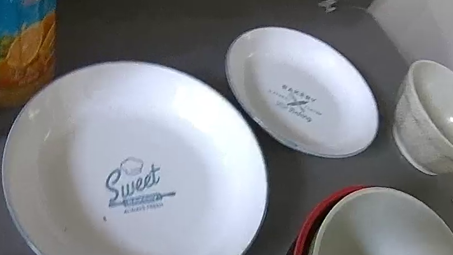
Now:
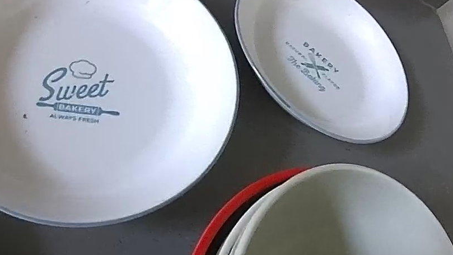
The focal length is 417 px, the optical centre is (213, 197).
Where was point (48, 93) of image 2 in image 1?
[114, 194]
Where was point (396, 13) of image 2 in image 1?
[336, 24]
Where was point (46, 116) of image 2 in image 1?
[121, 213]
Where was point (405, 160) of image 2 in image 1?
[387, 152]
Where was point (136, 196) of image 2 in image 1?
[219, 252]
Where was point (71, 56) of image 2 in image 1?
[118, 158]
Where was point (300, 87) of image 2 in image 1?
[293, 124]
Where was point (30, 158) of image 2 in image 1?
[123, 250]
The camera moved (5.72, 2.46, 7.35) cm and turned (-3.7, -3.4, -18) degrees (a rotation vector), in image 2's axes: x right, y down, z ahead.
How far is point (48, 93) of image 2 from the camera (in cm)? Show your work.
Match in image 1: (114, 194)
Lens distortion: too large to triangulate
Estimated depth: about 25.6 cm
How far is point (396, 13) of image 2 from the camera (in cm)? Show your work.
Match in image 1: (336, 24)
Lens distortion: too large to triangulate
Estimated depth: about 44.9 cm
